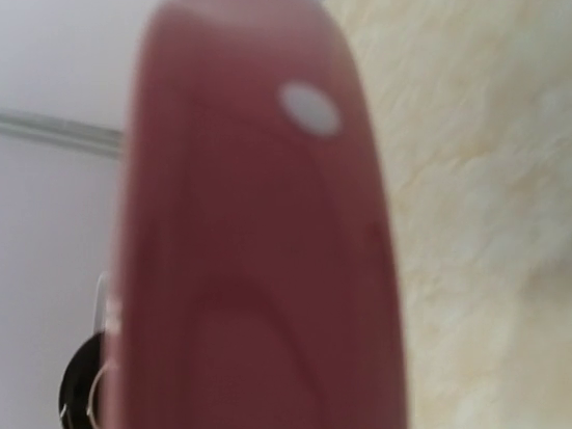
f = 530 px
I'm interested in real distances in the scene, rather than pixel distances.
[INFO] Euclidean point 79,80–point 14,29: 139 millimeters
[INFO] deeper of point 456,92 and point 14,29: point 14,29
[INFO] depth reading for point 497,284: 279 millimeters
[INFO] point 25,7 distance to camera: 554 millimeters
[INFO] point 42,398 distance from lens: 750 millimeters
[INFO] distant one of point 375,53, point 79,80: point 79,80
